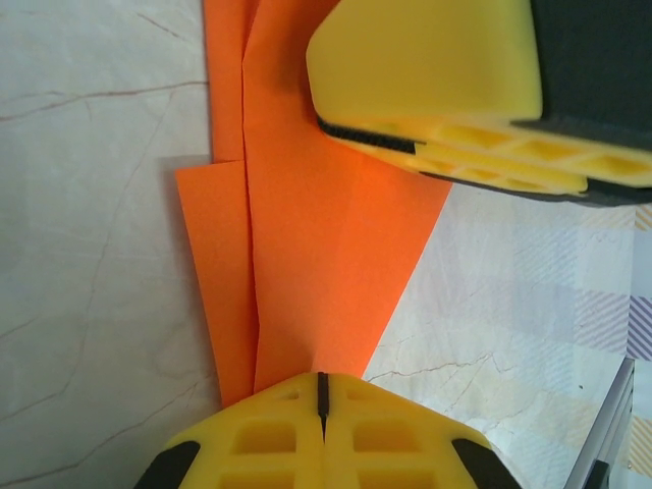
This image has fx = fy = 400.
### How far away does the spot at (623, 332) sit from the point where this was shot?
Approx. 45.2 cm.

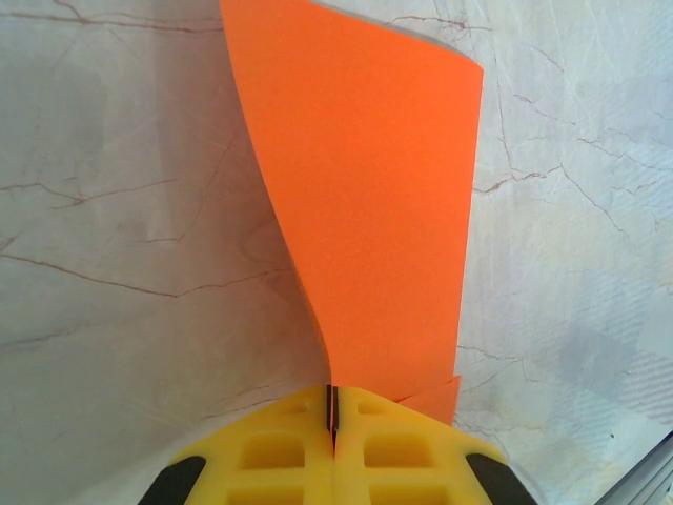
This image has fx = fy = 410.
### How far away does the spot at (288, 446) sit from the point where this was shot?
Approx. 6.9 cm.

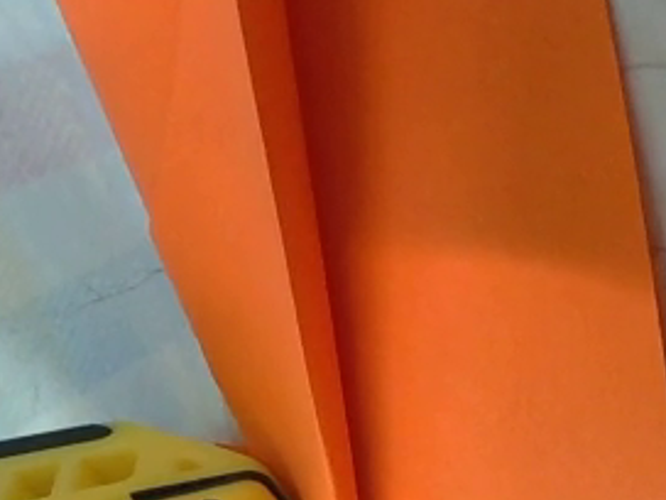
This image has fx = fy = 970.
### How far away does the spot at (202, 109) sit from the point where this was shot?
Approx. 13.0 cm.

